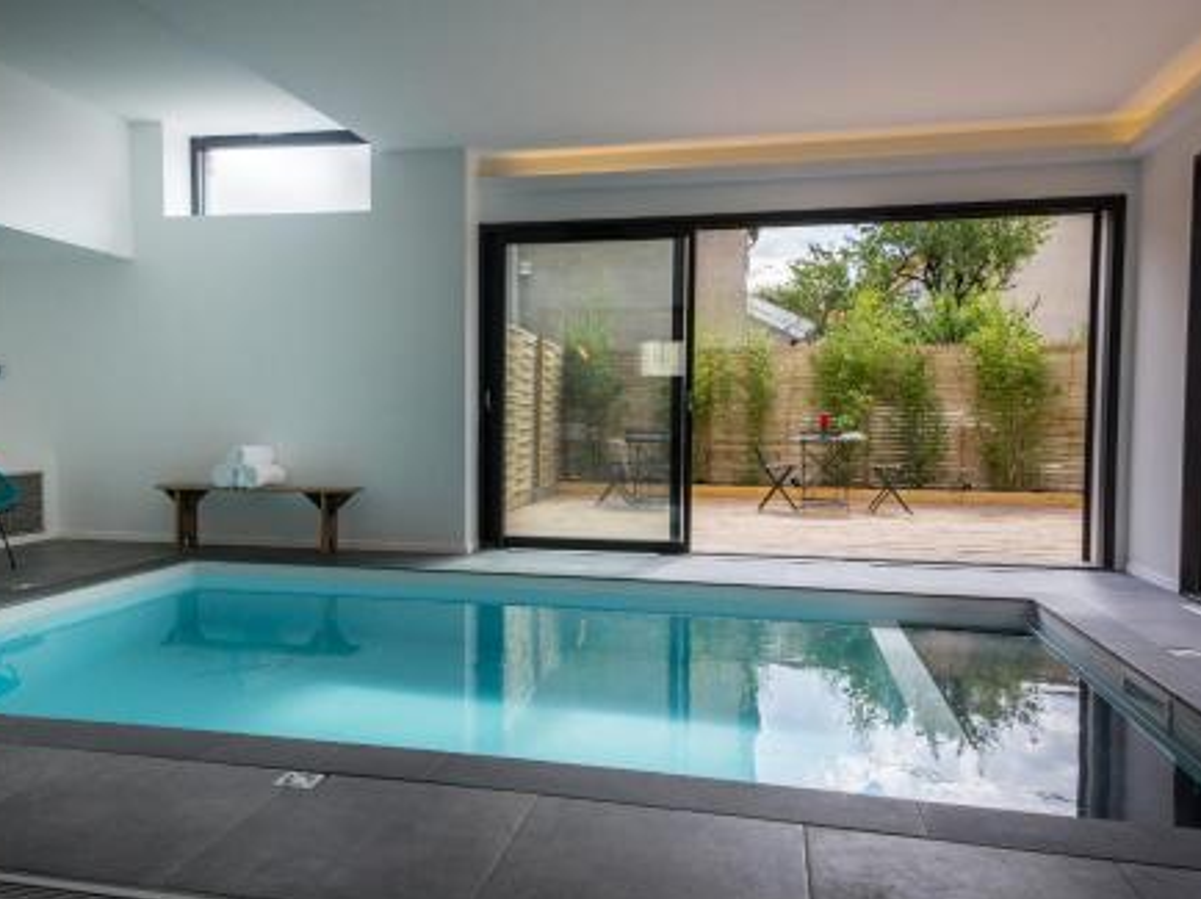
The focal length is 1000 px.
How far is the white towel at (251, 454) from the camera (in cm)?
661.3
